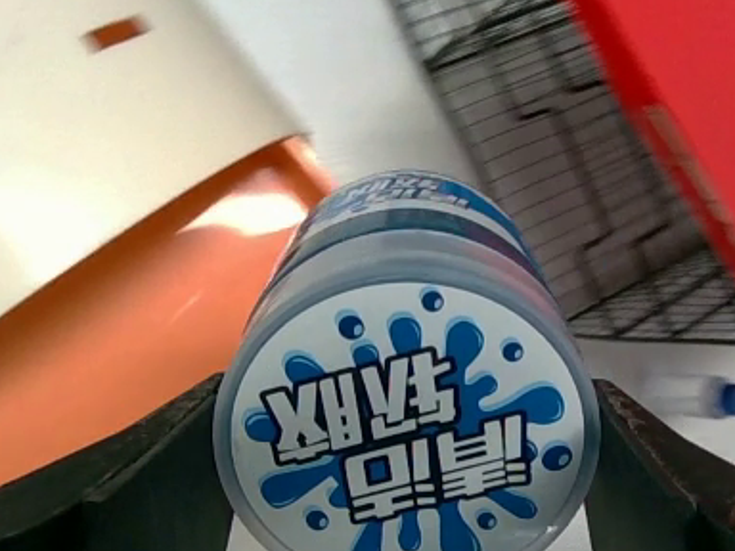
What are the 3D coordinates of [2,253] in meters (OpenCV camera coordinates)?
(-0.108, -0.006, 0.235)

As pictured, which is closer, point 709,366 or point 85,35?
point 85,35

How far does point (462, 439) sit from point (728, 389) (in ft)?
1.456

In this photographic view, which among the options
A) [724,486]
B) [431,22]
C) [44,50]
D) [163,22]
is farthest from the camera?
[431,22]

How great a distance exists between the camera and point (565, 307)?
566 mm

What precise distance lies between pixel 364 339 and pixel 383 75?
1.492 ft

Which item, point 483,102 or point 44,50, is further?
point 483,102

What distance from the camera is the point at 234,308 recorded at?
12.84 inches

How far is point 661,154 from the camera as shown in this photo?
1.107 feet

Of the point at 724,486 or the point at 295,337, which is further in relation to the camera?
the point at 295,337

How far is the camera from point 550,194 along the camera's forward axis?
570 mm

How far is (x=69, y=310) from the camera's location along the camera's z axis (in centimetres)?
30.6

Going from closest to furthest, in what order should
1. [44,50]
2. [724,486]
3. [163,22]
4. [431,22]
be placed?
[724,486]
[44,50]
[163,22]
[431,22]

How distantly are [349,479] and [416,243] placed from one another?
0.132 ft

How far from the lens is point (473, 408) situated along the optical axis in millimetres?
119

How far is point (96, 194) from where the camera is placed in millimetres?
244

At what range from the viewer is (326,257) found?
0.409ft

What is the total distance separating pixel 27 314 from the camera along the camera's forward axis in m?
0.301

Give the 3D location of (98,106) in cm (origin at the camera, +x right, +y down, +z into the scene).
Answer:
(-8.5, -5.4, 25.1)

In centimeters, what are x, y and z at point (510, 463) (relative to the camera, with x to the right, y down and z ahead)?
(2.4, 3.1, 12.1)

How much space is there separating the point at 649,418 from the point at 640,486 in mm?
21

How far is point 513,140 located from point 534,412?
0.470 metres

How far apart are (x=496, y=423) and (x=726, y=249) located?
0.253 m
